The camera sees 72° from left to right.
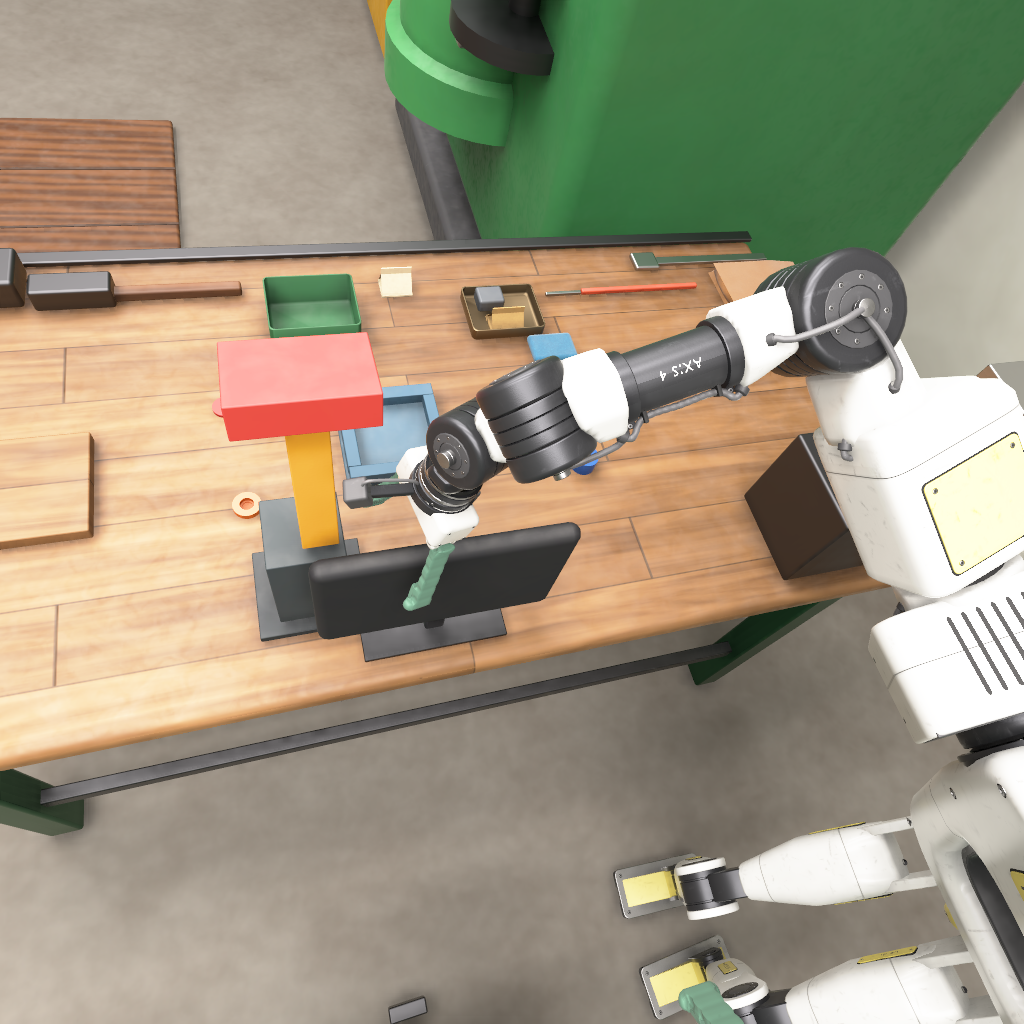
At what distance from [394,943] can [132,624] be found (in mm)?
1043

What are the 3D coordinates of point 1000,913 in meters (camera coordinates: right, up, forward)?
(0.606, -0.498, 0.876)

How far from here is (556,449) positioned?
562mm

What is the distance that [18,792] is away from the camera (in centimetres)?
129.9

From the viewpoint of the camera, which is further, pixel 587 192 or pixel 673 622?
pixel 587 192

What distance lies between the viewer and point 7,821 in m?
1.35

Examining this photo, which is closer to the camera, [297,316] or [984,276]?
[297,316]

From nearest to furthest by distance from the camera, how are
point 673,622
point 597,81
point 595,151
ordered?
point 673,622
point 597,81
point 595,151

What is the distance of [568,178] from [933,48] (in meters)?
0.90

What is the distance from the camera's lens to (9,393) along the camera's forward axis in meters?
1.15

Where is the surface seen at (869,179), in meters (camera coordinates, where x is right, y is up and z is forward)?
(1.009, 0.939, 1.995)

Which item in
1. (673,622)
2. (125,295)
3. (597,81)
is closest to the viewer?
(673,622)

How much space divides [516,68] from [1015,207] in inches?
60.34

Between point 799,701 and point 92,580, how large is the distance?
6.059 ft

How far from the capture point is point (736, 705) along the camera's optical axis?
6.662 feet

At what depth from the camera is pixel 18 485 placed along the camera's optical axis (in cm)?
105.4

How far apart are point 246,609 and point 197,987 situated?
39.69 inches

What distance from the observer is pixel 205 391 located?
122.3 centimetres

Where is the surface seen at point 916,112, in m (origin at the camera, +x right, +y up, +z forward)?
(1.047, 1.034, 1.829)

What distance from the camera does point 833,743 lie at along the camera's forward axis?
2.03 m

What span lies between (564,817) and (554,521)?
3.132ft

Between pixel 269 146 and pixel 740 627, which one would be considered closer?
pixel 740 627

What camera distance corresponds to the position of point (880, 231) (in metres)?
2.20
